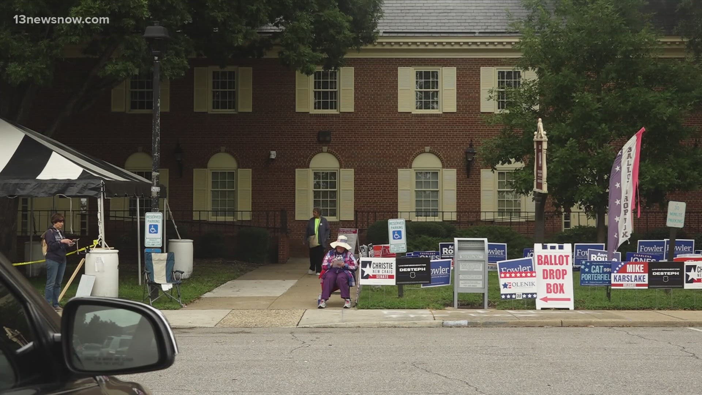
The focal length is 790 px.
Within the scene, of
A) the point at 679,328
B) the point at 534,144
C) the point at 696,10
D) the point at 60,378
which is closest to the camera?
the point at 60,378

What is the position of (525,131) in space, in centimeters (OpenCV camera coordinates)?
(474, -179, 2147)

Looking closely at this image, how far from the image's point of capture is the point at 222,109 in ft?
95.5

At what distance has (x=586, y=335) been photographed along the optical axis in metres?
11.6

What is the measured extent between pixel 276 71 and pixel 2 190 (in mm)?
14160

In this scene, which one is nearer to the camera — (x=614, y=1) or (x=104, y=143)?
(x=614, y=1)

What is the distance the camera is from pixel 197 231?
91.8 ft

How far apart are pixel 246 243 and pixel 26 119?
762cm

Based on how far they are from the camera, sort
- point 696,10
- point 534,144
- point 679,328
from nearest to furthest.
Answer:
point 679,328 → point 534,144 → point 696,10

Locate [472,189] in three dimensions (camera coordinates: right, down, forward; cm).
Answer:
(445, -29, 2884)

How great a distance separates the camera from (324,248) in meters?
22.3

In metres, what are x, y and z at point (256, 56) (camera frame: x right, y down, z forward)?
(-3.01, -4.52, 25.28)

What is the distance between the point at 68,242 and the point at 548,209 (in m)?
18.7

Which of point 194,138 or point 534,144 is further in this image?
point 194,138

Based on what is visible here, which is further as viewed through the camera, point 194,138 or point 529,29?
point 194,138

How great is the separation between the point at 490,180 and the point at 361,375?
21.3 meters

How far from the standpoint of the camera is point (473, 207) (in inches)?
1134

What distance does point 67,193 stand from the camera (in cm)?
1634

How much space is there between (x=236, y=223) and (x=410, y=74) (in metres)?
8.36

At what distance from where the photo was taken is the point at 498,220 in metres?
28.7

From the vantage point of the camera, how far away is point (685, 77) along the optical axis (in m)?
21.3

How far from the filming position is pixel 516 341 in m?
11.0

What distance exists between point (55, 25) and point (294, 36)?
5.89 meters
